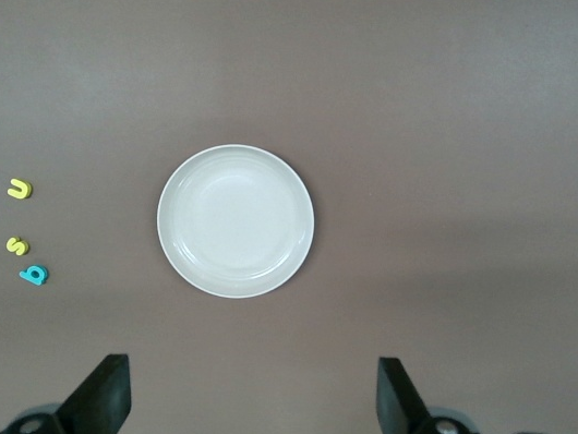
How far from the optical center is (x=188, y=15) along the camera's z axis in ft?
1.69

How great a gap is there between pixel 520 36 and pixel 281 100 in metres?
0.30

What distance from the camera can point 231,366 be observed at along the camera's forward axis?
60.1 centimetres

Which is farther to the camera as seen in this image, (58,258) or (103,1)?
(58,258)

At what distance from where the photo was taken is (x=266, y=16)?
51.4 centimetres

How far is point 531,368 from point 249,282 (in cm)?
41.8

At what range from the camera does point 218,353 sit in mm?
598

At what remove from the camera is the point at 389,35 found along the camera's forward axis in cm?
51.7

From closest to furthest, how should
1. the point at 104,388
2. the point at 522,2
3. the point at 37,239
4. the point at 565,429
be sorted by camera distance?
the point at 104,388 → the point at 522,2 → the point at 37,239 → the point at 565,429

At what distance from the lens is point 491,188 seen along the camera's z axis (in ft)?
1.81

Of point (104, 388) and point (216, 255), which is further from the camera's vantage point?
point (216, 255)

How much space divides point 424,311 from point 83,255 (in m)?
0.47

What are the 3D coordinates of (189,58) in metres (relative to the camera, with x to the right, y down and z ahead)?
(-0.125, -0.199, 0.524)

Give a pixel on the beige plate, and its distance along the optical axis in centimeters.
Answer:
(236,222), 55.6 centimeters

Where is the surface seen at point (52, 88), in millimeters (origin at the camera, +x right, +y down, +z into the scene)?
(-302, -164, 531)

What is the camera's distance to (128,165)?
0.55 m

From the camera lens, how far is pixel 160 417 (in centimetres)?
61.7

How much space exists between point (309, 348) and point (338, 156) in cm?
27.0
